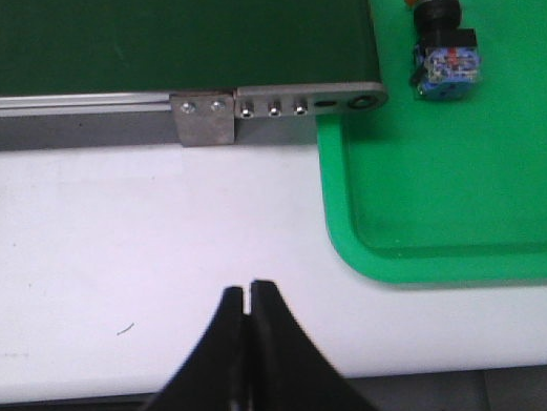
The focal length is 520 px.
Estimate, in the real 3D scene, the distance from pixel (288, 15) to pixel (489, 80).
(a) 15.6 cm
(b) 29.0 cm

(a)

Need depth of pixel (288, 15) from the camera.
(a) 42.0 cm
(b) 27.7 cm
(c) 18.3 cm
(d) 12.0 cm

(b)

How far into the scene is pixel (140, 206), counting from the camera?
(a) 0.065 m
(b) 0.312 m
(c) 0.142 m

(b)

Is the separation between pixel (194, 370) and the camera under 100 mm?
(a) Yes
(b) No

(a)

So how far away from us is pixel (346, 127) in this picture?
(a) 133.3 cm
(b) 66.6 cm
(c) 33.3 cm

(c)

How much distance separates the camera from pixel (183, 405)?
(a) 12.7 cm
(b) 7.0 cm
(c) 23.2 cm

(b)

